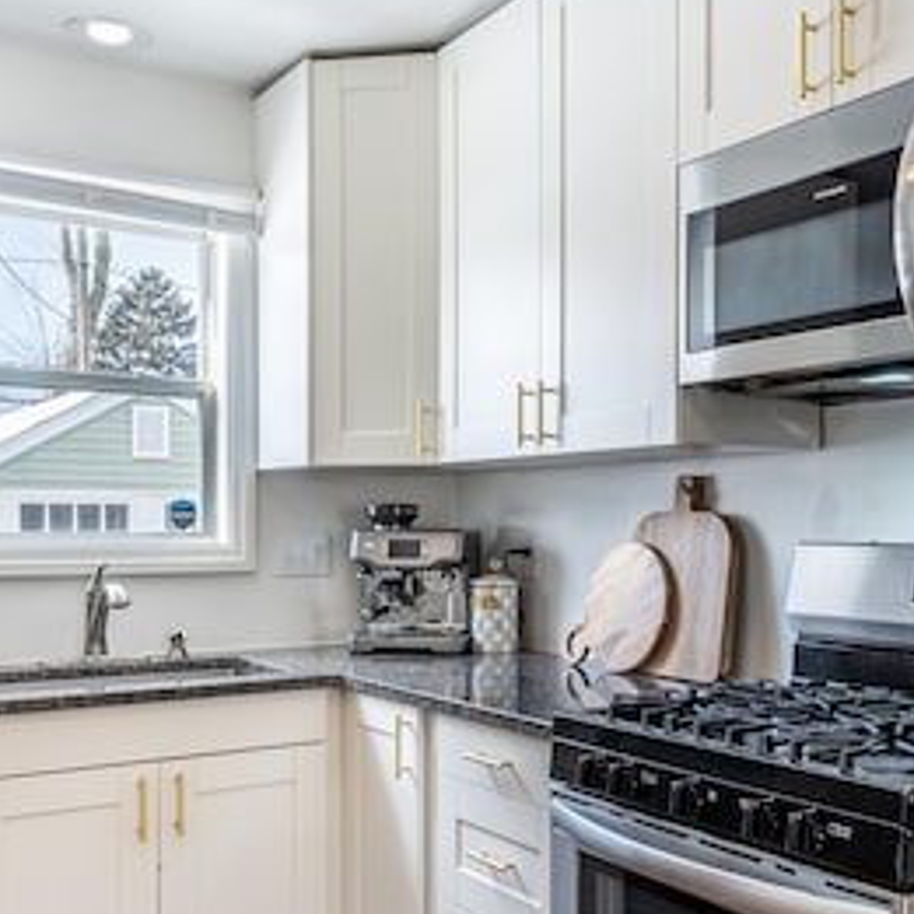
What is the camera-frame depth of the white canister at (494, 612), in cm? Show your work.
Edges: (495, 570), (494, 655)
Physical size across the view ≈ 22.3 cm
Apparent size = √((495 − 494)² + (655 − 570)²) = 85 px
Focal length ≈ 1230 px
Distance = focal length × physical size / apparent size = 1230 × 22.3 / 85 = 322.7 cm
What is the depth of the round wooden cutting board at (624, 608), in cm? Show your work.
Edges: (648, 544), (594, 676)
Physical size across the view ≈ 32.2 cm
Apparent size = √((648 − 594)² + (676 − 544)²) = 143 px
Distance = focal length × physical size / apparent size = 1230 × 32.2 / 143 = 277.0 cm
